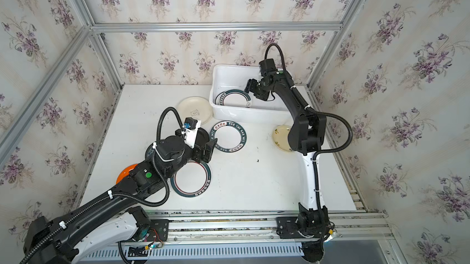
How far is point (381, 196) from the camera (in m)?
0.797
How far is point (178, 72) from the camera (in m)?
1.219
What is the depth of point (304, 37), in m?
1.070
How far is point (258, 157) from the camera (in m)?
0.951
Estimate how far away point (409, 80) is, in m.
0.699
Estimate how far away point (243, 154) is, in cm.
94.9
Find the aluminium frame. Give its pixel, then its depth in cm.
(339, 26), 98.8 cm
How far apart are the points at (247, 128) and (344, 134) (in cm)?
48.9
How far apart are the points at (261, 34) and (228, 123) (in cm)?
50.0
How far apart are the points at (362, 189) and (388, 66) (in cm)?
54.0
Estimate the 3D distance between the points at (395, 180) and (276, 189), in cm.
42.3
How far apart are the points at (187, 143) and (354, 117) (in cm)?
80.3
